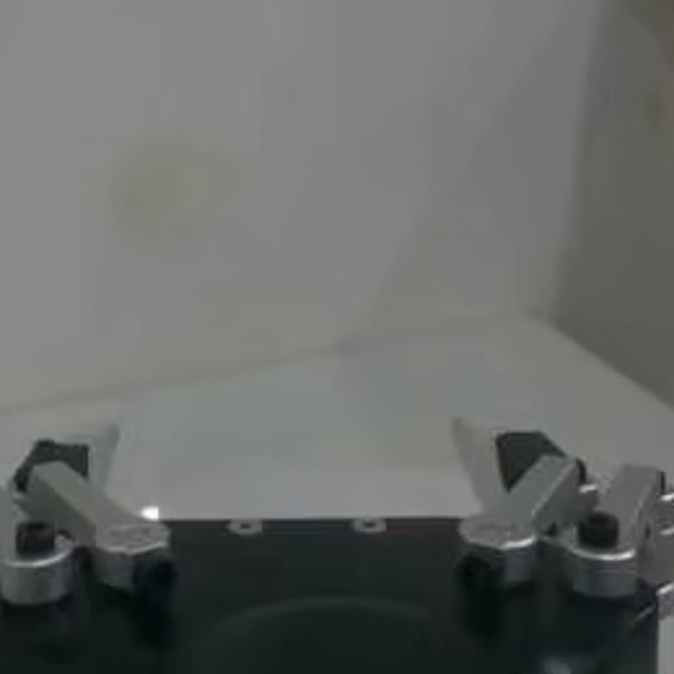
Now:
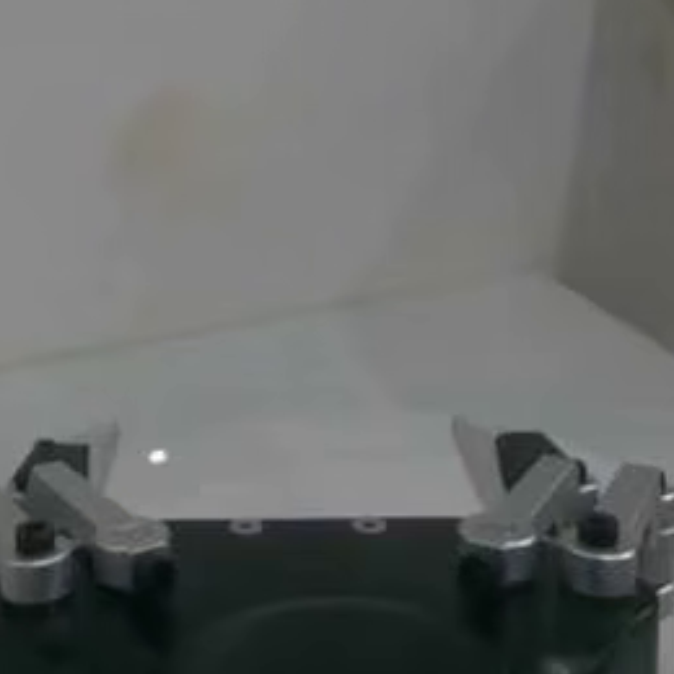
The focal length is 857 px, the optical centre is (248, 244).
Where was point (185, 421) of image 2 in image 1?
[179, 471]
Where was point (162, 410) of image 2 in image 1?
[156, 460]
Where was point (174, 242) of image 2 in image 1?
[171, 287]
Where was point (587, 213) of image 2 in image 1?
[582, 259]
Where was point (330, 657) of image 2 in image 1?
on the gripper
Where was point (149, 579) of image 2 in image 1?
on the gripper
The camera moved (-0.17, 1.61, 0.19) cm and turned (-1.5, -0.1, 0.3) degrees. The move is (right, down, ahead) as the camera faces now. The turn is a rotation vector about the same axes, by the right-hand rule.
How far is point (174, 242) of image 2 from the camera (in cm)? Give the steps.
In image 1: (171, 287)
Lens distortion: small
Corrected for the turn = (171, 287) rotated by (1.5, 0.1, -0.3) degrees = (173, 265)
Disparity in y = 265 - 242 = 23 px
Pixels from centre = 265 - 244 = 21 px
Depth = (focal length × move down - pixels from centre × move ahead) / disparity = (857 × 1.61 - 21 × 0.19) / 23 = (1379.77 - 3.99) / 23 = 1375.78 / 23 = 59.8 cm
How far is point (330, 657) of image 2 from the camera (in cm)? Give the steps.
In image 1: it moves with the camera, so can't triangulate
Depth by eye ≈ 12.8 cm
